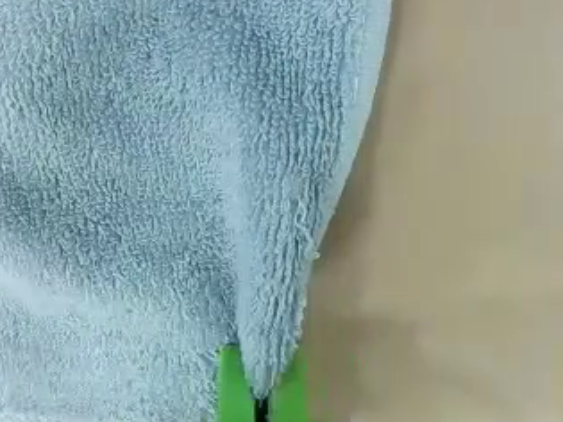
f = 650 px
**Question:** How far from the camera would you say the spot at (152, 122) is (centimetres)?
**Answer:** Approximately 13.7 cm.

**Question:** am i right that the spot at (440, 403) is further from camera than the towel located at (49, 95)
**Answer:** Yes.

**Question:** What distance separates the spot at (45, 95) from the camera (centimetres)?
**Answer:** Approximately 13.4 cm.

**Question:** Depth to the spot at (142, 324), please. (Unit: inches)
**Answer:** Approximately 6.0 in.

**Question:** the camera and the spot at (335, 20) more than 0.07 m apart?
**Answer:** Yes.

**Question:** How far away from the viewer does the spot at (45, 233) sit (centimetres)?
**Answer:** Approximately 14.4 cm.

